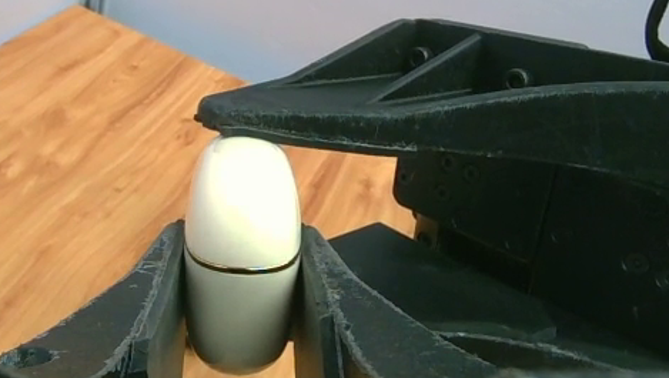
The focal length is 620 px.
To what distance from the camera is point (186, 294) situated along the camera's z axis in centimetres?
11.7

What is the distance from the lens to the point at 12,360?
0.07m

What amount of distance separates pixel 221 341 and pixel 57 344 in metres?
0.04

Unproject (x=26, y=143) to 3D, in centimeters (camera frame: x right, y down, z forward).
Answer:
(-33.5, -4.9, 63.2)

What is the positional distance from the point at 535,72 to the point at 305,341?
9.4 cm

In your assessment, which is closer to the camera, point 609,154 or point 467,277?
point 609,154

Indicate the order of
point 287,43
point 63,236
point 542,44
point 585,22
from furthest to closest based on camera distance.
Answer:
point 287,43, point 585,22, point 63,236, point 542,44

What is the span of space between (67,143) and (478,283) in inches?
23.07

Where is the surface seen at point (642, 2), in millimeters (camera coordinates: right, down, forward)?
(347, -214, 744)

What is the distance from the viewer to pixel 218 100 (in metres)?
0.14

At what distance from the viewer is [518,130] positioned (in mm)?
136

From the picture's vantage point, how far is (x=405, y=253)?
194 millimetres

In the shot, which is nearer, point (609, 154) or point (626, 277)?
point (609, 154)

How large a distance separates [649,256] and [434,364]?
0.10m

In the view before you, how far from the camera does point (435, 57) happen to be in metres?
0.16

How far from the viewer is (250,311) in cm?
11.3

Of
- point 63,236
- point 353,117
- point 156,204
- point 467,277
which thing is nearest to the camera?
point 353,117

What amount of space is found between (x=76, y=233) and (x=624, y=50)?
66.0cm

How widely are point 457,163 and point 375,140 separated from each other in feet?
0.19

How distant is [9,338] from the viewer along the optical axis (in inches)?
18.61

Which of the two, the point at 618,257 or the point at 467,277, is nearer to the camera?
the point at 618,257

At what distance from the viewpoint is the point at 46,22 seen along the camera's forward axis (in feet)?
2.66

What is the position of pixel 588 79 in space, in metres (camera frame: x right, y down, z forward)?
(0.059, -0.026, 0.153)
